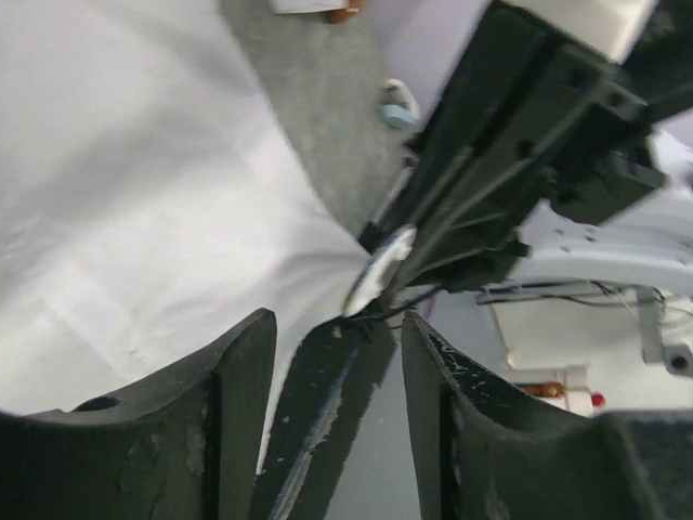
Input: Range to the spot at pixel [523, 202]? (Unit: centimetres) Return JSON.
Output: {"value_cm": 22.8}
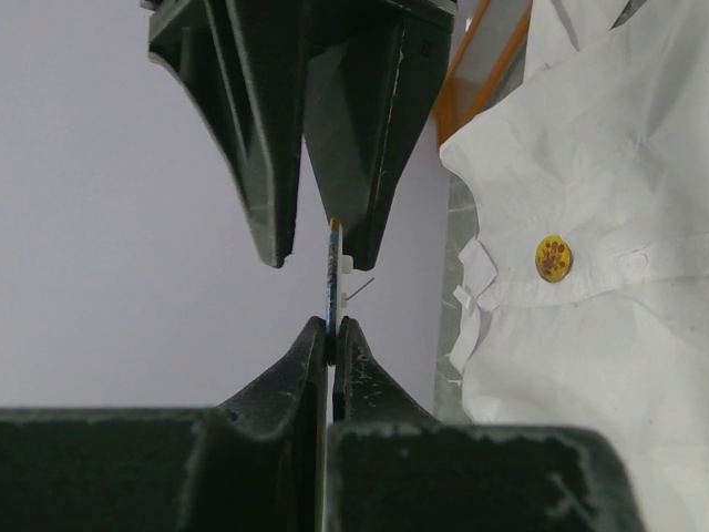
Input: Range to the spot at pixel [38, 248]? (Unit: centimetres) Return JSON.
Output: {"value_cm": 61.5}
